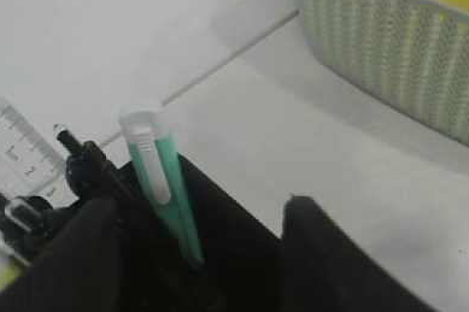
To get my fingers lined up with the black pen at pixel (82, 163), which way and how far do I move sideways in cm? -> Left 3.7 centimetres
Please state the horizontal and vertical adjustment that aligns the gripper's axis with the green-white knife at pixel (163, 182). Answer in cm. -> Left 1.2 centimetres / down 2.7 centimetres
